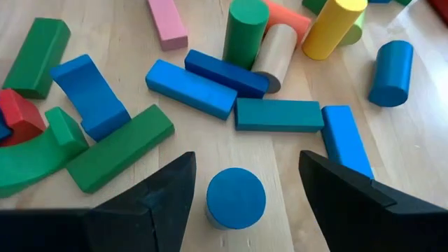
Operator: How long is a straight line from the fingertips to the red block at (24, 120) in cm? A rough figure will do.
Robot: 15 cm
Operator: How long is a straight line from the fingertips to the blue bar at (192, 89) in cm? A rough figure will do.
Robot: 10 cm
